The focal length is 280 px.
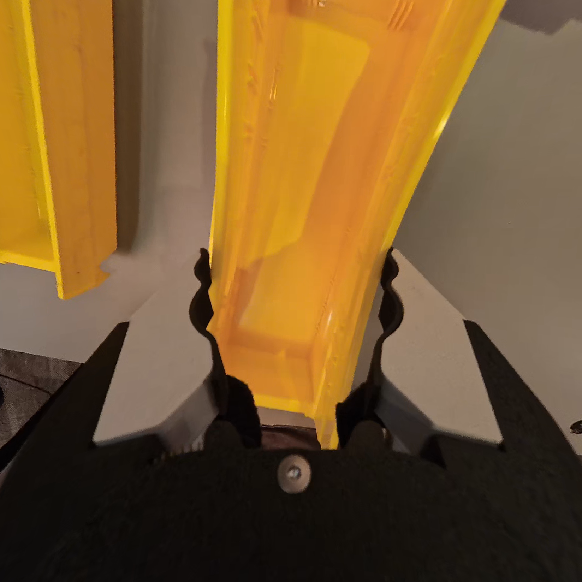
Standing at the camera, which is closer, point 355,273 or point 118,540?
point 118,540

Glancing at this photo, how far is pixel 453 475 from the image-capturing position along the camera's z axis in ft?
0.168

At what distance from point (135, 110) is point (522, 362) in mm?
559

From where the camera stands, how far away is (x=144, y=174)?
28.7 cm

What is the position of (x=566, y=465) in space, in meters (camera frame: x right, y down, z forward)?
(0.052, 0.033, 0.054)

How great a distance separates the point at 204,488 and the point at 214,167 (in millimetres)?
288

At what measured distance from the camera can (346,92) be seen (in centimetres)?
19.1

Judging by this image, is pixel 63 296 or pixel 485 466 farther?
pixel 63 296

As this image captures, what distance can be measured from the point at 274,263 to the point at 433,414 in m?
0.197

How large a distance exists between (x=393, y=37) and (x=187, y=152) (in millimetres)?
198

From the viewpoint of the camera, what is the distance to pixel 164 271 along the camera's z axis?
34.1cm

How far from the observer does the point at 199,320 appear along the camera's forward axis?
0.098 meters

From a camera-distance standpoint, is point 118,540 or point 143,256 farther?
point 143,256

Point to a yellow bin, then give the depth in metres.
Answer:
(327,122), 0.200 metres

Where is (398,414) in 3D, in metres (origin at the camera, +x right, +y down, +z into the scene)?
(0.025, 0.029, 0.068)

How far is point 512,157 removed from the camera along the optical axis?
0.884 ft

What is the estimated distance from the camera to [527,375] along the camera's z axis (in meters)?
0.410

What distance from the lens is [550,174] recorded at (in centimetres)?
27.7
